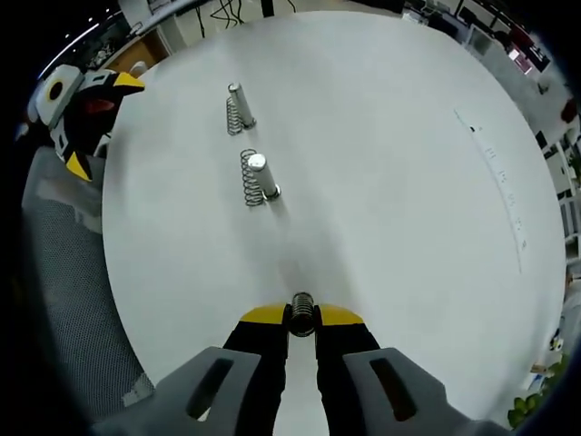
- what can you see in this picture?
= a gripper with yellow tips holding a small coiled metal part, a white table with metal pins and springs, a grey mesh chair, another black, white and yellow device at the left, and a cluttered room behind.
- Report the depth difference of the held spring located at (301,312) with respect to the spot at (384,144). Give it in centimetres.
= -6.4
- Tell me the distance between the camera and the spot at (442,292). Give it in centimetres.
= 14.5
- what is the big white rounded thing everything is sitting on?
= a white table
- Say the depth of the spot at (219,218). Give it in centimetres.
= 16.7
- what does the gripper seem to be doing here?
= it seems to be handling small metal springs and pins, maybe to put them together.
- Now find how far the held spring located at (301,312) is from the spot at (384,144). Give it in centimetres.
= 17.8
